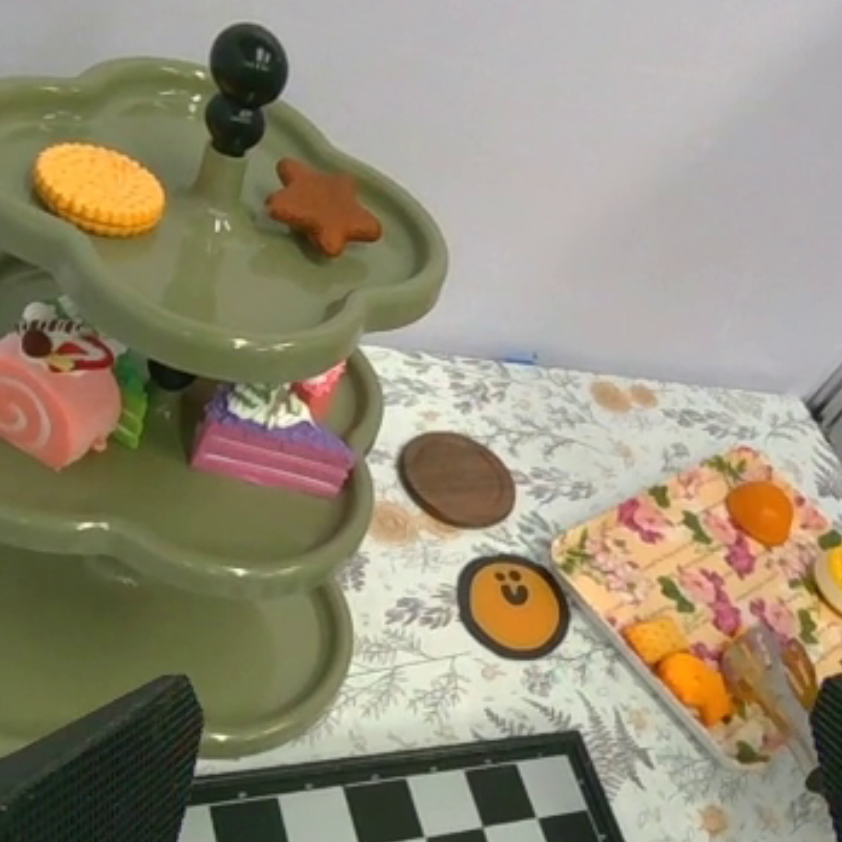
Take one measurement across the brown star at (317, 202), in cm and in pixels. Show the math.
Actual size ≈ 4.9 cm
Opposite edges: (278, 171), (370, 243)
Size in the image = √((370 - 278)² + (243 - 171)²) = 117 px
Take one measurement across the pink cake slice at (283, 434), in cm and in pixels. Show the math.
Actual size ≈ 6.9 cm
Opposite edges: (203, 419), (350, 448)
Size in the image = √((350 - 203)² + (448 - 419)²) = 150 px
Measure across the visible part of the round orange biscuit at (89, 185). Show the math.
Actual size ≈ 4.9 cm
Opposite edges: (38, 160), (159, 220)
Size in the image = √((159 - 38)² + (220 - 160)²) = 135 px
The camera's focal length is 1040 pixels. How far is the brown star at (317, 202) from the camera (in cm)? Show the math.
Depth = focal length × actual size / size in the image = 1040 × 4.9 / 117 = 43.6 cm
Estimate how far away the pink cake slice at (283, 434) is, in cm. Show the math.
Depth = focal length × actual size / size in the image = 1040 × 6.9 / 150 = 47.8 cm
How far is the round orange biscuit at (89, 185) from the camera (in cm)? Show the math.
Depth = focal length × actual size / size in the image = 1040 × 4.9 / 135 = 37.7 cm
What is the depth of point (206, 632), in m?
0.586
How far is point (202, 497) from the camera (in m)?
0.477
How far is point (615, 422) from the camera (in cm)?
89.6
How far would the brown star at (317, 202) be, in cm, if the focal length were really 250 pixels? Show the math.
Depth = focal length × actual size / size in the image = 250 × 4.9 / 117 = 10.5 cm
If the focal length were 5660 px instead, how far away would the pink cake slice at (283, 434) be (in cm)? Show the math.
Depth = focal length × actual size / size in the image = 5660 × 6.9 / 150 = 260.4 cm
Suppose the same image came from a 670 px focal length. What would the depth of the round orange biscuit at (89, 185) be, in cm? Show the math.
Depth = focal length × actual size / size in the image = 670 × 4.9 / 135 = 24.3 cm
